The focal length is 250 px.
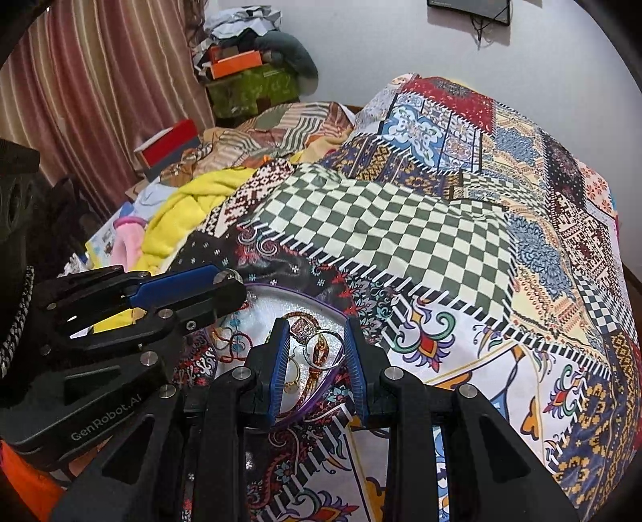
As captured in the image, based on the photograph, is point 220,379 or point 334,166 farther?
point 334,166

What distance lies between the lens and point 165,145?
815 millimetres

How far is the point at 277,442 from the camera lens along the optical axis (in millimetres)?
132

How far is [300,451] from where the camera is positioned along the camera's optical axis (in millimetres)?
127

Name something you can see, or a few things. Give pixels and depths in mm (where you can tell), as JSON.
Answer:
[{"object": "busy patchwork bedspread", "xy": [421, 240], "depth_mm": 191}, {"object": "silver bangle", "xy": [323, 349]}, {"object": "striped curtain", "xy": [100, 100]}]

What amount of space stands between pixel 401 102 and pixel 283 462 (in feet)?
1.930

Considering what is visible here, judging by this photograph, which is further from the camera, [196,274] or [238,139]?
[238,139]

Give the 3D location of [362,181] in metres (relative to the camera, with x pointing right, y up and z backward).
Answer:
(0.054, 0.090, -0.252)

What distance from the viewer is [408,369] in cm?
15.4

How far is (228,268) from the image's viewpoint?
0.693 feet

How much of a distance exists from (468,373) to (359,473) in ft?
0.320

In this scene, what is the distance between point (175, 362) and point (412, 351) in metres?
0.148

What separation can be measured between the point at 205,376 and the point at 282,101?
1589 mm

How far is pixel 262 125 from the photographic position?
861 mm

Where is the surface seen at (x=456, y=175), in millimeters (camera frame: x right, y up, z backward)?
(245, 155, -353)

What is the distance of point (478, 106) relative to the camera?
0.412 metres

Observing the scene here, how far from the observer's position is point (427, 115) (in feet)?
1.334

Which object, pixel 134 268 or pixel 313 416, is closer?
pixel 313 416
